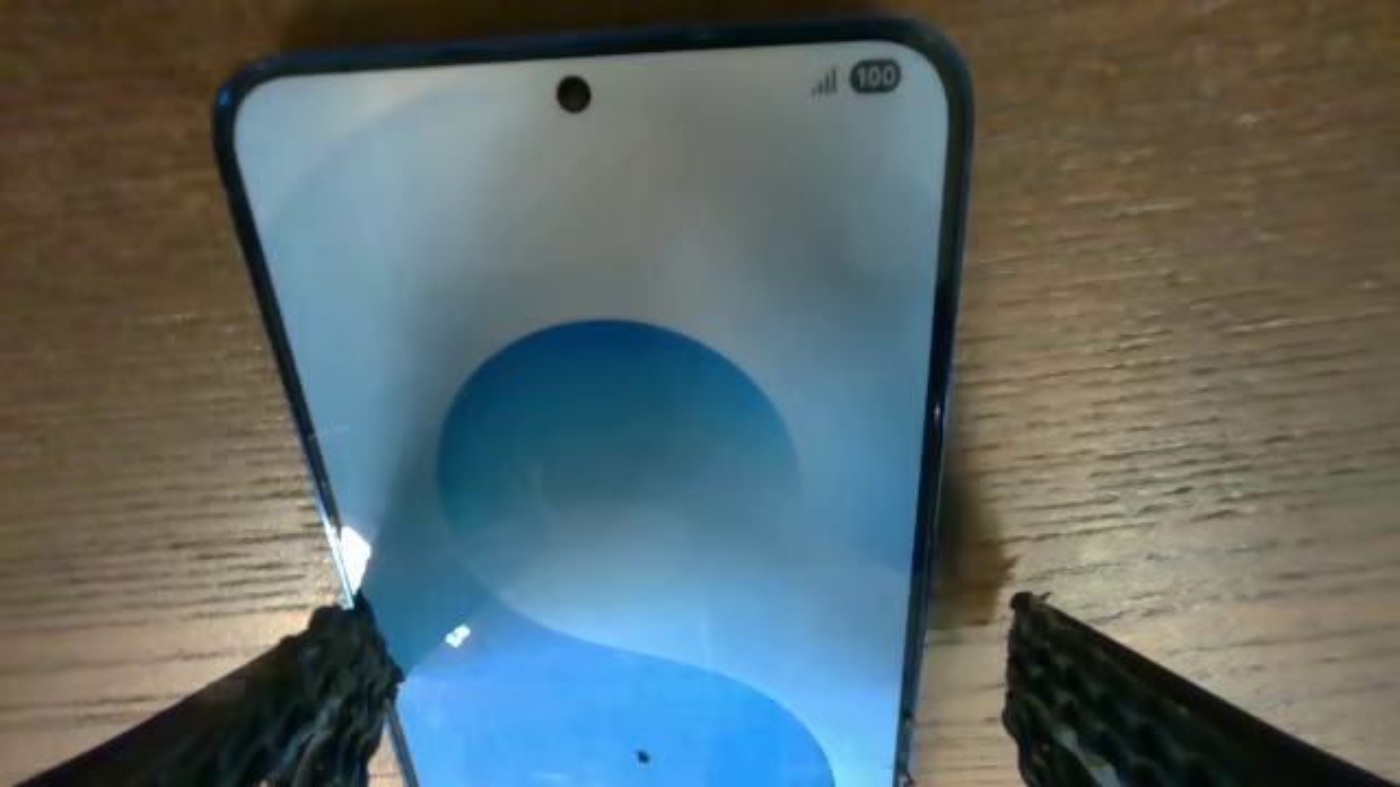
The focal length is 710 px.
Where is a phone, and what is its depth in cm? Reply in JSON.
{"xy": [600, 239], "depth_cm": 7.5}
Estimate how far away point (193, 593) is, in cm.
10.4
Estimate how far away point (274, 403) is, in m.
0.09
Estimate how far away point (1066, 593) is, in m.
0.10
